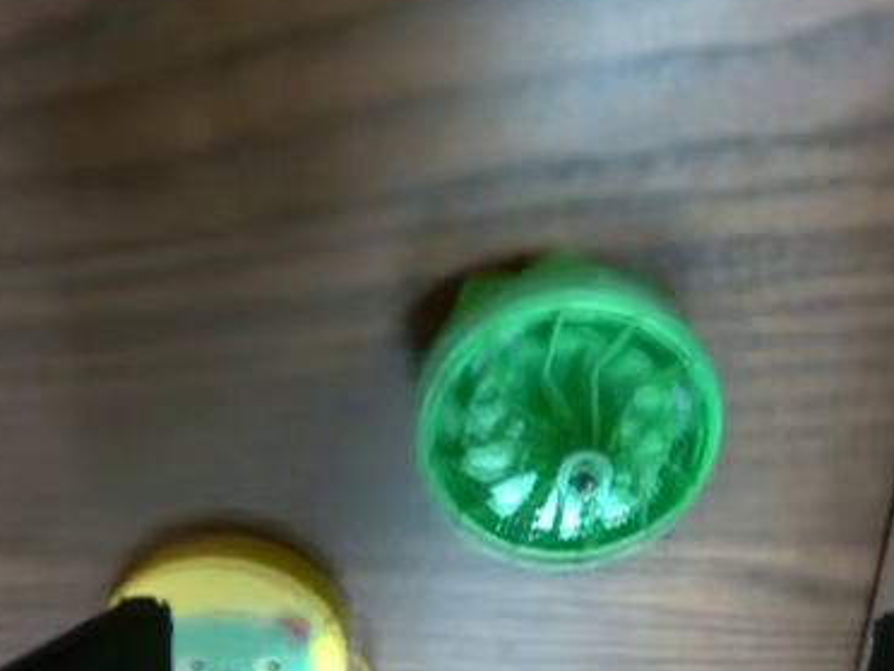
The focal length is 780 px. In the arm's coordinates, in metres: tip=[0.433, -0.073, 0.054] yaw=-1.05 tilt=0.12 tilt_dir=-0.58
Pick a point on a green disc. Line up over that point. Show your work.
Green disc: at (573, 402)
Going straight down, the gripper lands at: (496, 472)
Error right in the picture: about 0.013 m
Error up in the picture: about 0.012 m
Picture right, in the arm's axes = (cos(yaw), sin(yaw)) = (cos(-1.05), sin(-1.05)) = (0.498, -0.867)
Picture up, in the arm's axes = (-sin(yaw), cos(yaw)) = (0.867, 0.498)
Move = error right * picture right + error up * picture up = 0.013 * (0.498, -0.867) + 0.012 * (0.867, 0.498) = (0.017, -0.005) m
Goal = tip + move = (0.433, -0.073) + (0.017, -0.005) = (0.450, -0.078) m
Length of the move = sqrt(0.017^2 + (-0.005)^2) = 0.018 m
Lined up before moving (within 0.02 m)? 0.018 < 0.02, so yes
